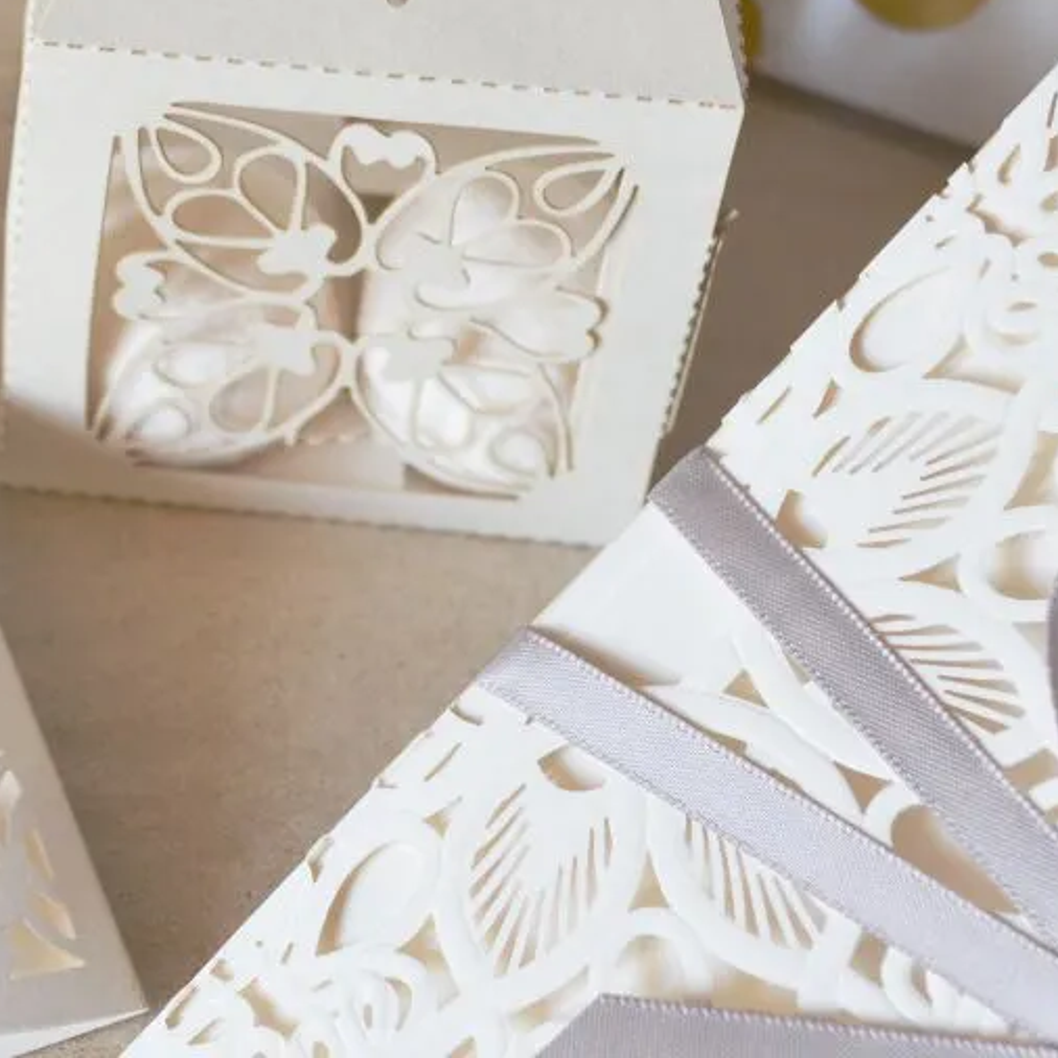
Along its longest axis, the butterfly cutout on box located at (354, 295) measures 3.9 centimeters.
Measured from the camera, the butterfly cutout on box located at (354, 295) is 30.8 centimeters away.
